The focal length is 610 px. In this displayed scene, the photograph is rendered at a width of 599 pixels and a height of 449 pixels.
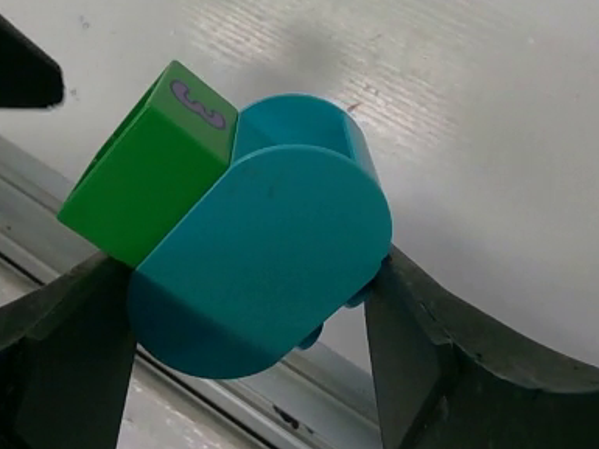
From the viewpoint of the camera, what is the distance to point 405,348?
102 millimetres

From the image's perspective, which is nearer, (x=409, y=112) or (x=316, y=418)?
(x=409, y=112)

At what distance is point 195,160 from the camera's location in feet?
0.372

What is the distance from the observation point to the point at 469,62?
278mm

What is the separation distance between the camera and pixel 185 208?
117 mm

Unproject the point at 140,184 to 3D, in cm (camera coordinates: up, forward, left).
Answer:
(0.8, 11.5, 3.0)

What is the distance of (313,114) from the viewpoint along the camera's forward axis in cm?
13.6

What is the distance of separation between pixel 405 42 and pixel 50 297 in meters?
0.228

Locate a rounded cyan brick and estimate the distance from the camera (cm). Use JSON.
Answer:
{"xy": [263, 247], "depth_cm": 12.1}

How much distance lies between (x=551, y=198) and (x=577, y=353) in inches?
2.67

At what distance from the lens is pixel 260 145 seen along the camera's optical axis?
127mm

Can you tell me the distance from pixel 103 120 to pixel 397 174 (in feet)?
0.540

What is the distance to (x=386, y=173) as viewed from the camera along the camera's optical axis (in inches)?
11.44

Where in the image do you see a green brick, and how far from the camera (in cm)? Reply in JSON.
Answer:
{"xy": [147, 185], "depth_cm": 11.5}

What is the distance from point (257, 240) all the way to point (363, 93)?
188 millimetres

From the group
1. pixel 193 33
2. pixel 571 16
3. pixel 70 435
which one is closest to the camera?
pixel 70 435

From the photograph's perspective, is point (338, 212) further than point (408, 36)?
No

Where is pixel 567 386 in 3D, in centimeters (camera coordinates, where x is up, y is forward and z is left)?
(-1.7, 6.5, -2.7)

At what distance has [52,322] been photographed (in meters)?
0.091
